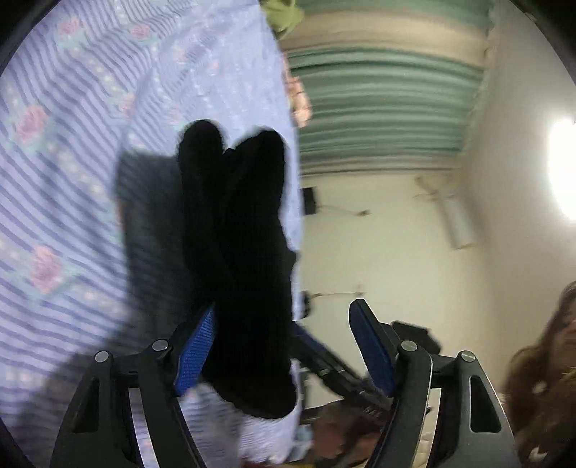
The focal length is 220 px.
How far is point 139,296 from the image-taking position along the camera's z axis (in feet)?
0.314

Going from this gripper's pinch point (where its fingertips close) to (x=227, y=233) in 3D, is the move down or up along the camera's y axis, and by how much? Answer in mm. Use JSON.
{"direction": "up", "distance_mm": 40}

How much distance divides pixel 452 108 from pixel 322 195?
2017 mm

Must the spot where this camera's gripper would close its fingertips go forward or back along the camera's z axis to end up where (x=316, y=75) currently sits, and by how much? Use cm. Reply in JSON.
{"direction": "forward", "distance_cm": 136.3}

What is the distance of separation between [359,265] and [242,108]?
2316mm

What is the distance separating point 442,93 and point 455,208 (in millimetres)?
1458

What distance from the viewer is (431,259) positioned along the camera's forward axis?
217.6cm

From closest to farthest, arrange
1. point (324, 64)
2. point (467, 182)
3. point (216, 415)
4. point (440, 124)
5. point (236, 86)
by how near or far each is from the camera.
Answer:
1. point (216, 415)
2. point (236, 86)
3. point (324, 64)
4. point (440, 124)
5. point (467, 182)

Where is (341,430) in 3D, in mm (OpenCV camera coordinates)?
(59, 195, 165)

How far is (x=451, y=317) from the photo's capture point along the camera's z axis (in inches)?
72.96

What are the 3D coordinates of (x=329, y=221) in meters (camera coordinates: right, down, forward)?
(0.538, -0.277, 2.654)

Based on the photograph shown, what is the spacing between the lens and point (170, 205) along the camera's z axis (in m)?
0.127

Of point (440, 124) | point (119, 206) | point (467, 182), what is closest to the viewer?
point (119, 206)

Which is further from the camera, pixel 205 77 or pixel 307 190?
pixel 307 190

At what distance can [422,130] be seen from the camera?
1.905 metres

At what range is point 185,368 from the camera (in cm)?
6.7

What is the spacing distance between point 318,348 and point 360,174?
281.0 cm

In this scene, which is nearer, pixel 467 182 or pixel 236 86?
pixel 236 86

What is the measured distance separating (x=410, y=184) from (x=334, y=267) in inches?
63.58

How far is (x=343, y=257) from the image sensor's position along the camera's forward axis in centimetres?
243.8

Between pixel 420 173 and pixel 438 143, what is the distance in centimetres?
57.9

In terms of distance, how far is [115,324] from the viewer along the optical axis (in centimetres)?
7.6

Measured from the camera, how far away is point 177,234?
5.25 inches

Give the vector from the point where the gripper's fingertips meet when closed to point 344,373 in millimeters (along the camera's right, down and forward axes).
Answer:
(47, 67, 18)

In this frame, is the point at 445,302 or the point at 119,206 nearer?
the point at 119,206

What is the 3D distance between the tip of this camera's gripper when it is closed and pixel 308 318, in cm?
221.0

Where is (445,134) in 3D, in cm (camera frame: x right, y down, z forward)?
(188.2, -129.9, 186.0)
